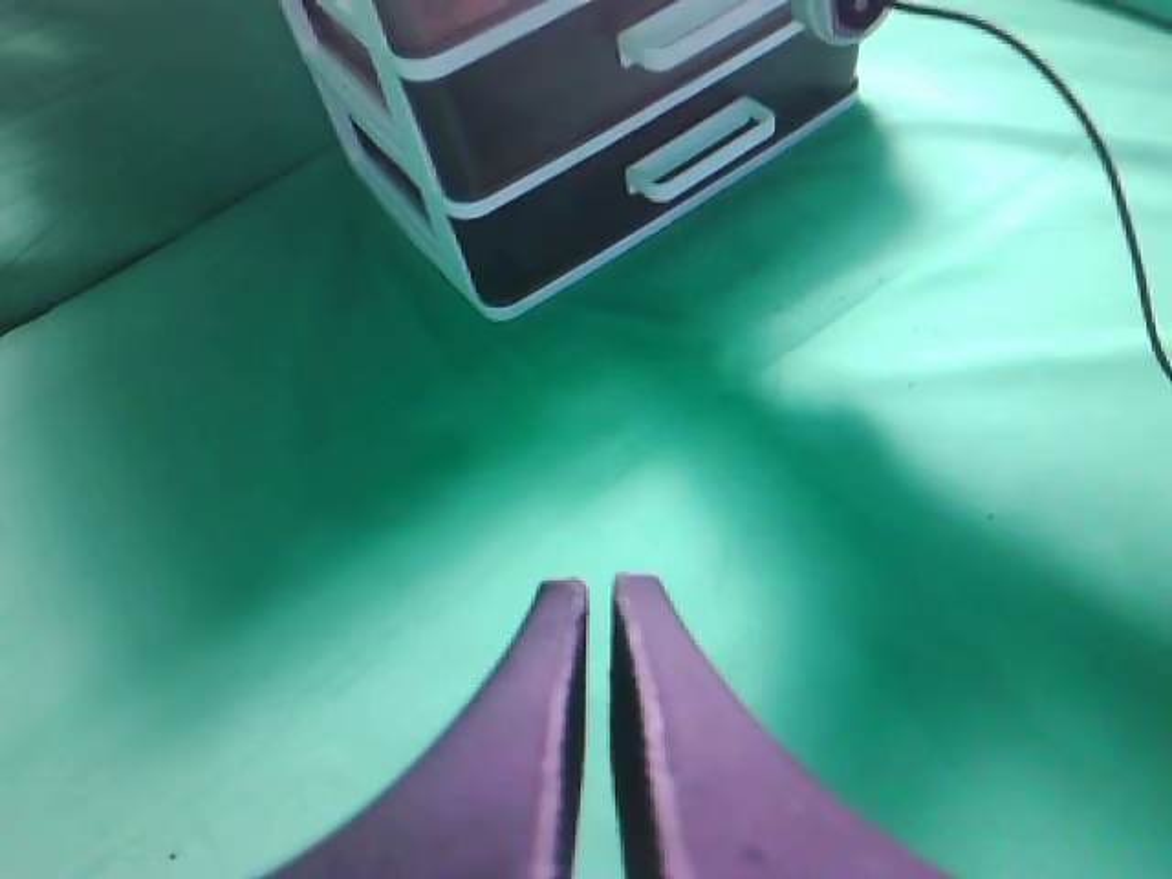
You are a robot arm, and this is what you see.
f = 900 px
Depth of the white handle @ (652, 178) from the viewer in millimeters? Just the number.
568

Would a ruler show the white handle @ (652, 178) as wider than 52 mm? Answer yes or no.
no

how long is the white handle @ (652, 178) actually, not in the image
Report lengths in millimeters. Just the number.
108

